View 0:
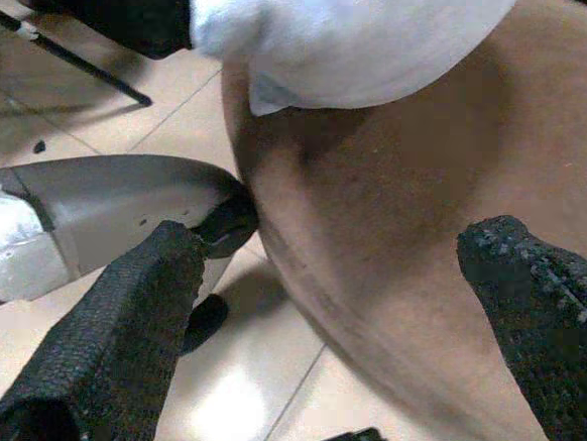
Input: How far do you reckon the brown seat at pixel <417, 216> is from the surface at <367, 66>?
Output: 168 mm.
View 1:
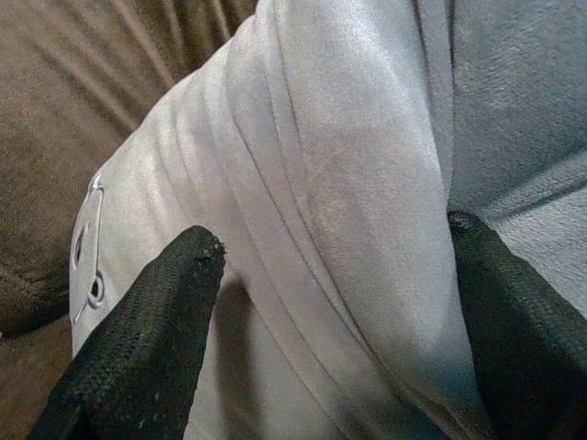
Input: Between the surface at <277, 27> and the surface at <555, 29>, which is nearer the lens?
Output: The surface at <555, 29>.
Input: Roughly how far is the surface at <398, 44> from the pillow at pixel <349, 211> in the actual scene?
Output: 37 mm.
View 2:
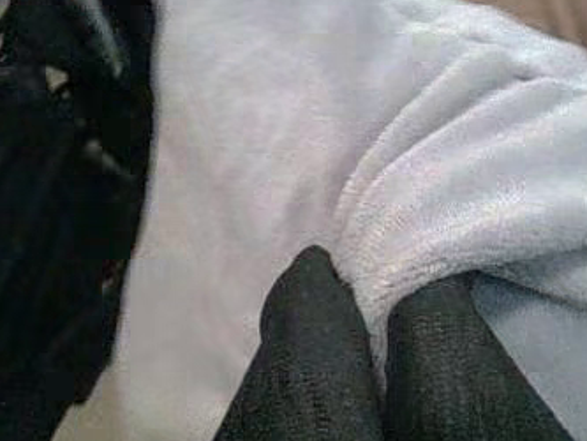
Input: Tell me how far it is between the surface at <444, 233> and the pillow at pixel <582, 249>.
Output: 20 mm.
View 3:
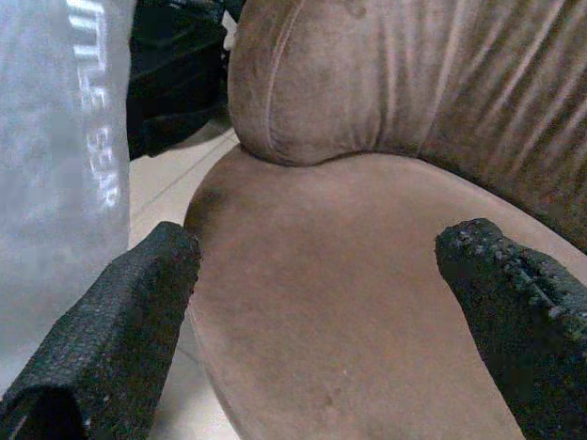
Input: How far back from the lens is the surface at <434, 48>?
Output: 524 mm.
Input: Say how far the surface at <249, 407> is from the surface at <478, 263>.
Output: 356 mm.
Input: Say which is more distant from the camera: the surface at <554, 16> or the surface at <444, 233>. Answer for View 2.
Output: The surface at <554, 16>.
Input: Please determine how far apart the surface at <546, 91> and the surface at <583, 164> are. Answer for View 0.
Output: 88 mm.
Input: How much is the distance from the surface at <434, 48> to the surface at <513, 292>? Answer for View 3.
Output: 538 mm.
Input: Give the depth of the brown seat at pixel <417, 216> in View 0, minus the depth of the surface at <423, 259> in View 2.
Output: 259 mm.
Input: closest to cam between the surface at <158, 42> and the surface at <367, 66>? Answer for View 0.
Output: The surface at <367, 66>.
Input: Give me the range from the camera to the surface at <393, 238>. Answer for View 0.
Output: 341 mm.
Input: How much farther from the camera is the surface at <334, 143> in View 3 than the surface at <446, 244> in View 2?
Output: 486 mm.
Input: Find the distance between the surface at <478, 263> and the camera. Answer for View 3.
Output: 84 mm.
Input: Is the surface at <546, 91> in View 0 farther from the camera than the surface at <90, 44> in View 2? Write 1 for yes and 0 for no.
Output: 0
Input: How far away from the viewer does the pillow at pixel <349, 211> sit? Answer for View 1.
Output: 82 mm.
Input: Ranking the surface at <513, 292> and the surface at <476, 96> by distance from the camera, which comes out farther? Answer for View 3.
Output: The surface at <476, 96>.
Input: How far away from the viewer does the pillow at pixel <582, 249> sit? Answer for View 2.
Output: 93 mm.
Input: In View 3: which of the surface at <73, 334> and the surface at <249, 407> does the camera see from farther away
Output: The surface at <249, 407>.
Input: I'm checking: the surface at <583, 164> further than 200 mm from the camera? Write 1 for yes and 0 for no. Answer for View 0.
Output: 1
